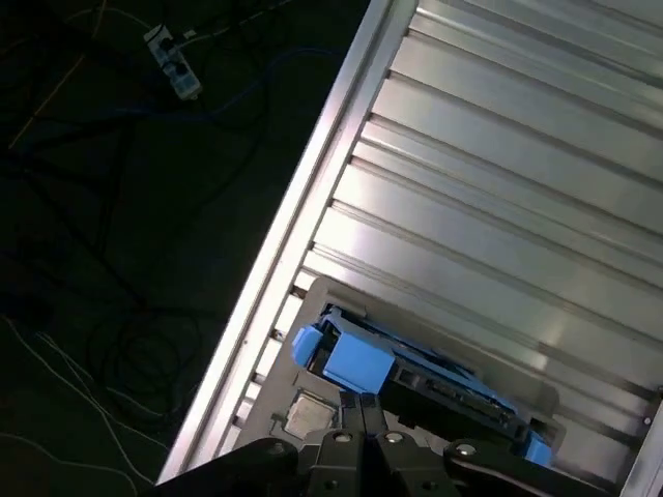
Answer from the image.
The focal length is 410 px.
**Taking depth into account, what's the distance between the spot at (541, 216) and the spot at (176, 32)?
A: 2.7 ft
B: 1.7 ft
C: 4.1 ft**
C

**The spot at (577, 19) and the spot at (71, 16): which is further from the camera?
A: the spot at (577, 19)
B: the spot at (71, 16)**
B

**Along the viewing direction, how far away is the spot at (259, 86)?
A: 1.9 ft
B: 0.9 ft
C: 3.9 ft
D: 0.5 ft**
C

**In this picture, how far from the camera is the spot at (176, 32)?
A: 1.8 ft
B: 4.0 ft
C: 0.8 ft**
B

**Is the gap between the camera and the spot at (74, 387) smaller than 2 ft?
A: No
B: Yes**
A

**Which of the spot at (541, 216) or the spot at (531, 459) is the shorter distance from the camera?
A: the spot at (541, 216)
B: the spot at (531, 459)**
B

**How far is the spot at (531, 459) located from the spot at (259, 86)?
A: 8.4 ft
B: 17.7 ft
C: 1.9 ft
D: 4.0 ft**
D

